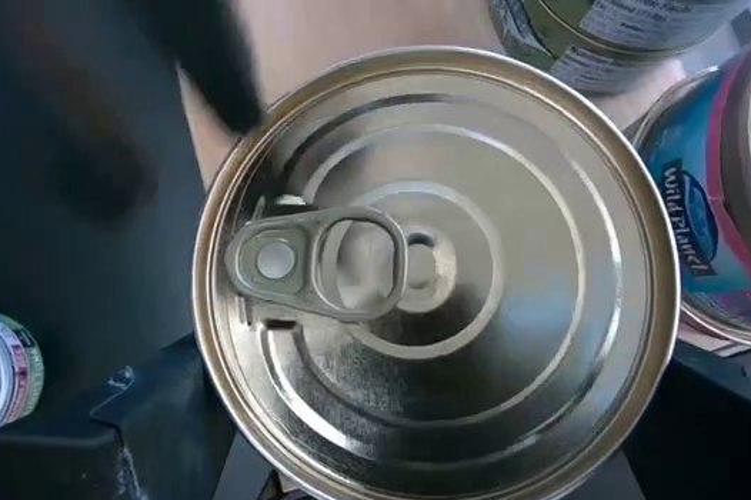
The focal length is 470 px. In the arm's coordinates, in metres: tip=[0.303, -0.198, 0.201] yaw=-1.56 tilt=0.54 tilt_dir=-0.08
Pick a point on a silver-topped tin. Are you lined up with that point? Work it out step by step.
Silver-topped tin: pixel (423, 272)
Spot straight below the gripper: (430, 336)
Offset right in the image ≈ -0.005 m
Offset up in the image ≈ 0.012 m
Image right, in the arm's axes = (cos(yaw), sin(yaw)) = (cos(-1.56), sin(-1.56)) = (0.011, -1.000)
Image up, in the arm's axes = (-sin(yaw), cos(yaw)) = (1.000, 0.011)
Move = offset right * image right + offset up * image up = -0.005 * (0.011, -1.000) + 0.012 * (1.000, 0.011) = (0.012, 0.005) m
Goal = tip + move = (0.303, -0.198) + (0.012, 0.005) = (0.315, -0.193) m
Length of the move = sqrt(0.012^2 + 0.005^2) = 0.013 m
Lined up (within 0.02 m)? 0.013 < 0.02, so yes
